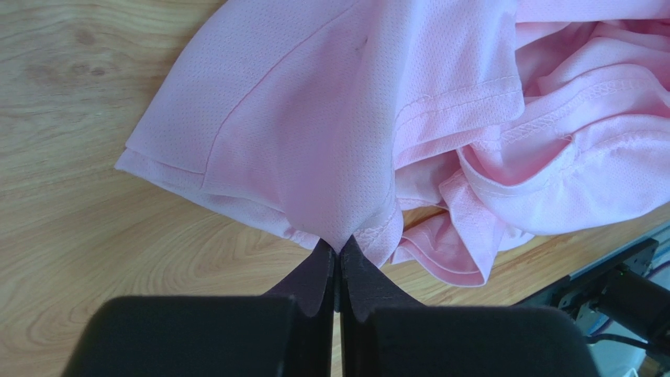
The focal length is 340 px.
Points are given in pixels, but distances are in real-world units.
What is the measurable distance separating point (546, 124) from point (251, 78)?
0.153 metres

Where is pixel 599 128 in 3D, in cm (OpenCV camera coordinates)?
(14.4, -3.6, 18.7)

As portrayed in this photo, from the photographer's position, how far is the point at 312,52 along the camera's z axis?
5.62 inches

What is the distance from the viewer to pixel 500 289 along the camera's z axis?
1.073 ft

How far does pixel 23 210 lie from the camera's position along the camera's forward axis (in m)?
0.130

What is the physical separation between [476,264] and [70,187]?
20.8cm

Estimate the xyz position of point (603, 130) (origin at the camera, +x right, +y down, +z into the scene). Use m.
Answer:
(0.148, -0.035, 0.188)

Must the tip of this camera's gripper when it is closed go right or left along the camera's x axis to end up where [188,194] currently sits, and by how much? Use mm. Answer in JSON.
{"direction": "left", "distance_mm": 66}

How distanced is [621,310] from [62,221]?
1.714ft

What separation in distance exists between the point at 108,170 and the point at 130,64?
0.044 metres

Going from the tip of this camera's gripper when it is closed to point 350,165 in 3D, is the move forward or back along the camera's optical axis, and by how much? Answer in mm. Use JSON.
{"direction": "back", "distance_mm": 22}

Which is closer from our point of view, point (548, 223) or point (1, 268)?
point (1, 268)

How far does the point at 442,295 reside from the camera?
285mm

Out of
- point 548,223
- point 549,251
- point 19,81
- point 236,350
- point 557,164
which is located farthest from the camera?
point 549,251

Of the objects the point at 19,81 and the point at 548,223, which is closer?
the point at 19,81

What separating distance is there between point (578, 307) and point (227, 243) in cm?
42.4

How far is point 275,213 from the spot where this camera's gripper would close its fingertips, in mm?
39

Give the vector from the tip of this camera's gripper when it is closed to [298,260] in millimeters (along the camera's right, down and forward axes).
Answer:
(-24, 22, 52)

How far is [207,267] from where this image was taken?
17.6 centimetres

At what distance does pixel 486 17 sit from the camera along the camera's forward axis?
139 mm

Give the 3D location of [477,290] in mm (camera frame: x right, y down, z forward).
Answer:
(126, 90, 308)

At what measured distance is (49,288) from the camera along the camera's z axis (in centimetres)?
14.5

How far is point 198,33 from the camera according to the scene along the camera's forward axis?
0.421ft

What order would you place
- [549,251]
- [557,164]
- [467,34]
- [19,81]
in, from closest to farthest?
[19,81]
[467,34]
[557,164]
[549,251]

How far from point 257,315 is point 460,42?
0.145 metres

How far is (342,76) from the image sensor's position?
14.3 centimetres
